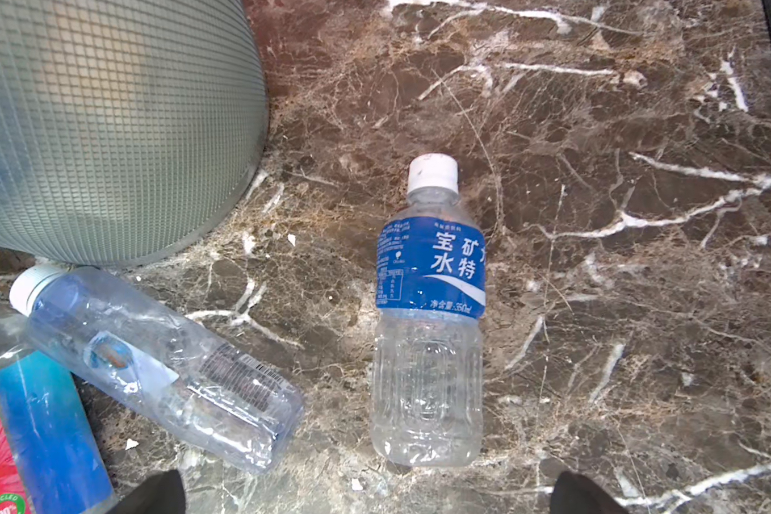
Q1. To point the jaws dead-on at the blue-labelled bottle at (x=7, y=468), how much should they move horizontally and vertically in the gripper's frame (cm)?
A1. left 17.6 cm, then down 7.7 cm

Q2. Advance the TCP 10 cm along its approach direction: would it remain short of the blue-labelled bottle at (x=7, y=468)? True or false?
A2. false

